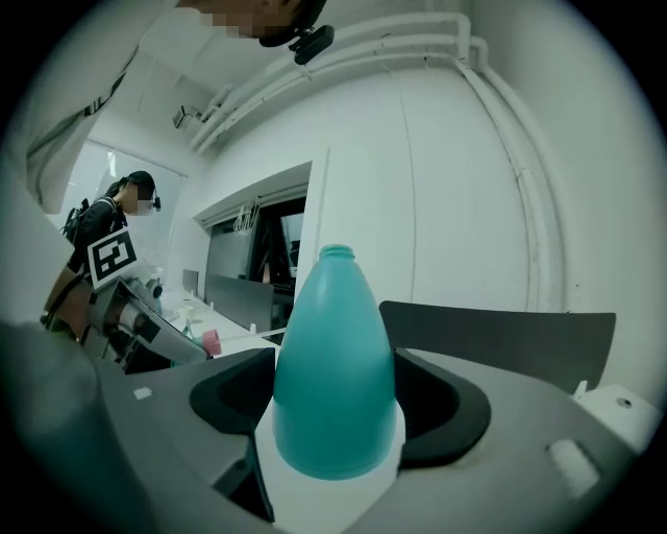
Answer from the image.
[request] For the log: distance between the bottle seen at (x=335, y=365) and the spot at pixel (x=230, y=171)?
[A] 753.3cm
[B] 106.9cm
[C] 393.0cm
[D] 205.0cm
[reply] D
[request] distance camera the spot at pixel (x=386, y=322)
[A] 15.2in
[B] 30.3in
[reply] A
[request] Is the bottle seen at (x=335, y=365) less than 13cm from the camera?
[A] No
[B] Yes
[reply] B
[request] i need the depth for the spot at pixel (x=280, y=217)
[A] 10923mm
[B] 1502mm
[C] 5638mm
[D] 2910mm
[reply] B
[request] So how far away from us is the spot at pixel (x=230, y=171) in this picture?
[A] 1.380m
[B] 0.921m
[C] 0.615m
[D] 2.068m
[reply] A
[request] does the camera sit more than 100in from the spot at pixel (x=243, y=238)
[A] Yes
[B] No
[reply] B
